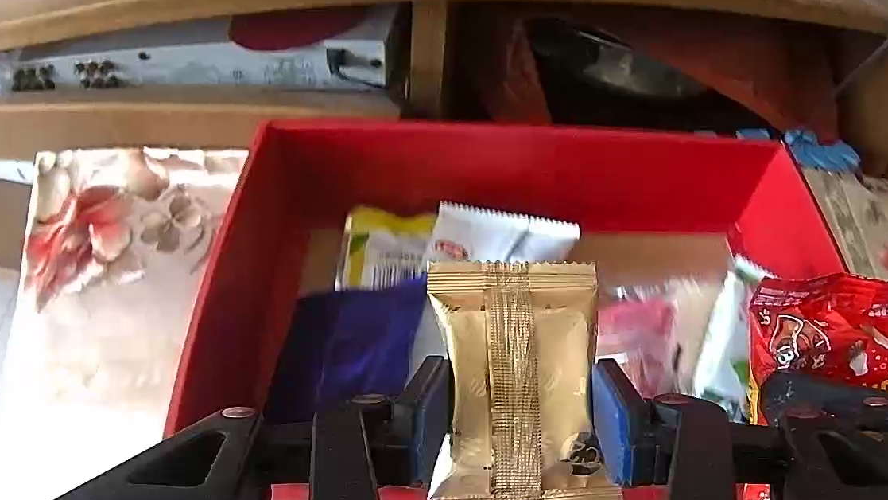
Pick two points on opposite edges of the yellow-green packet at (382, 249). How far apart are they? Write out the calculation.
Actual size: about 4.3 cm
Endpoints: (344, 247), (424, 253)
Size in the image = sqrt((424 - 344)^2 + (253 - 247)^2) = 80 px
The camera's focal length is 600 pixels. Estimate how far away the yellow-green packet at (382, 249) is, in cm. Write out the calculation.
Depth = focal length * actual size / size in the image = 600 * 4.3 / 80 = 32.2 cm
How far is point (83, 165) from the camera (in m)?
0.323
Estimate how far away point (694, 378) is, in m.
0.234
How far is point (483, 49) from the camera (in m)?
0.392
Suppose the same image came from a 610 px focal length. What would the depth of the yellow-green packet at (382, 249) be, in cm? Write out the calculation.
Depth = focal length * actual size / size in the image = 610 * 4.3 / 80 = 32.8 cm
